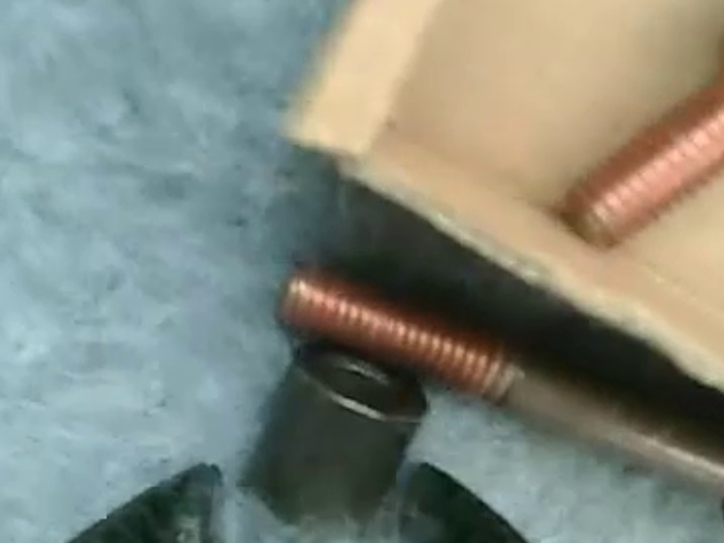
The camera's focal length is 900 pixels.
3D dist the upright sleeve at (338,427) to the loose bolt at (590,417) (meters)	0.031
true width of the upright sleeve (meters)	0.018
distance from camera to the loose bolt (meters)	0.110
